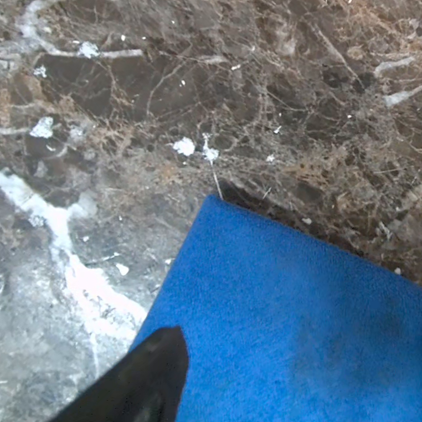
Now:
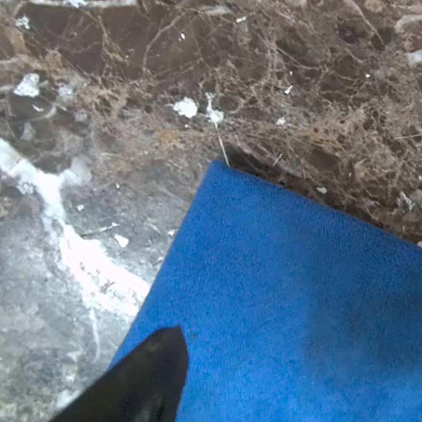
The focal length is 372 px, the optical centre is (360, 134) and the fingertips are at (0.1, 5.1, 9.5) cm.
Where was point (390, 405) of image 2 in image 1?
out of view
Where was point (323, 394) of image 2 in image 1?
[305, 413]
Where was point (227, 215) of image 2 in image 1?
[219, 245]
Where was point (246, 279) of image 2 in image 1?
[236, 304]
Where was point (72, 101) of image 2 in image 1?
[82, 141]
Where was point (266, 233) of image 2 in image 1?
[254, 261]
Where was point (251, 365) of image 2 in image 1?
[239, 385]
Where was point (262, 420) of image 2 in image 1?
out of view
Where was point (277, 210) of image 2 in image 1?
[265, 240]
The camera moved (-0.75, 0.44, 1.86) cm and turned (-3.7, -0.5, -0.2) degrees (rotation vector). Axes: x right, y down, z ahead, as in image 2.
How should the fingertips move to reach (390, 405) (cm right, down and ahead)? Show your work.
Same point in image 1: out of view, so can't triangulate
Depth by eye ~ 14.9 cm
Right of the camera ~ 1.2 cm
Down from the camera ~ 10.1 cm
Offset = (right, down, depth) - fingertips = (1.2, 10.1, 14.9) - (0.1, 5.1, 9.5) = (1.1, 5.0, 5.4) cm
Between the fingers? no
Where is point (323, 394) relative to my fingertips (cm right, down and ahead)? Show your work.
Same point in image 1: (305, 413)
Lens distortion: small, but non-square pixels can throw off triangulation
Depth by eye ~ 14.8 cm
Right of the camera ~ -1.5 cm
Down from the camera ~ 9.7 cm
Offset = (right, down, depth) - fingertips = (-1.5, 9.7, 14.8) - (0.1, 5.1, 9.5) = (-1.6, 4.6, 5.3) cm
Between the fingers? no
